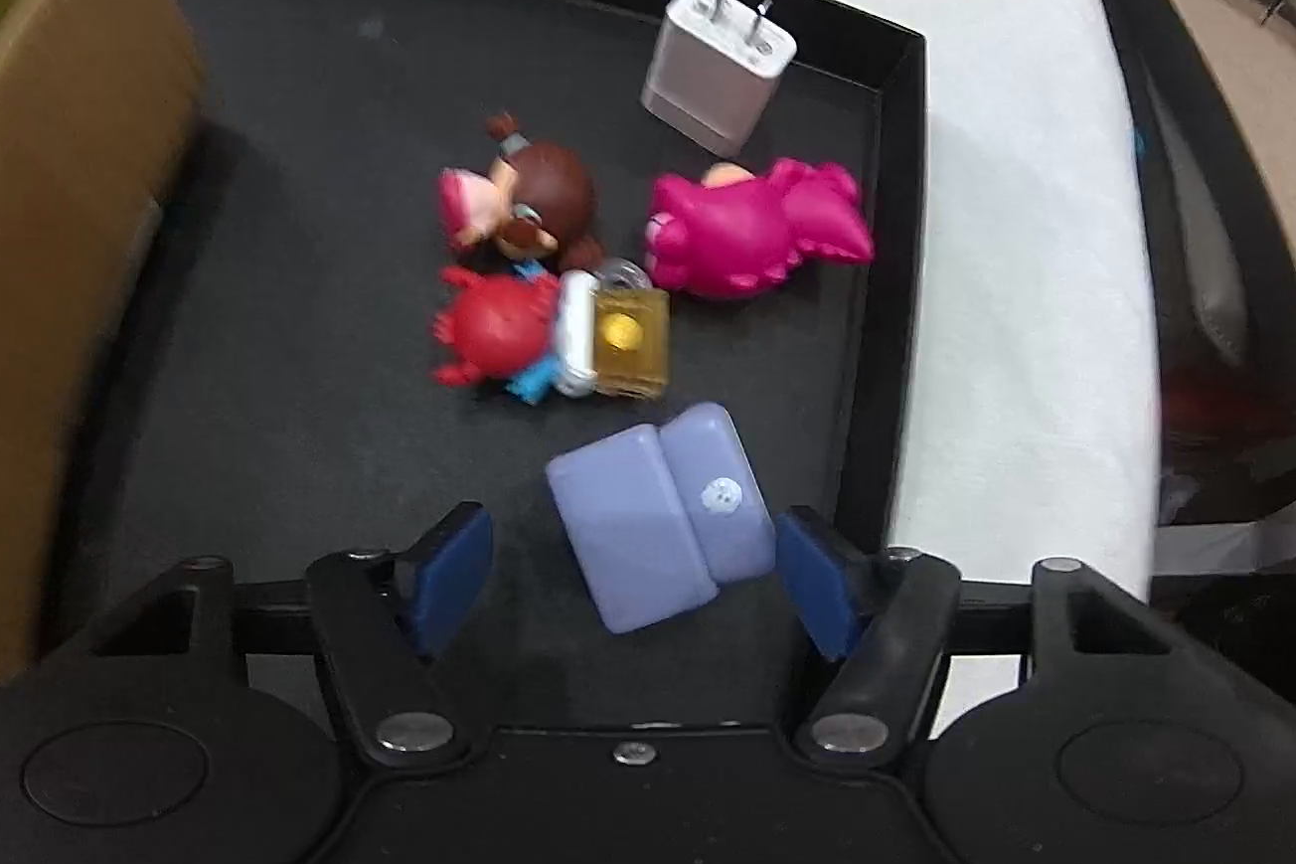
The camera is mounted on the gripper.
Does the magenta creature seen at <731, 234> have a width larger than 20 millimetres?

Yes

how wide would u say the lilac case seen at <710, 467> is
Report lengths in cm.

1.6 centimetres

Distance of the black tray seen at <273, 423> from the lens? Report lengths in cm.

18.2 centimetres

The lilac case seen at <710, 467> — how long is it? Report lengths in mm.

38 millimetres

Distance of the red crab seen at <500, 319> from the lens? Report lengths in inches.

7.0 inches

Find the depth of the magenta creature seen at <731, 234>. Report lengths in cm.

18.6 centimetres

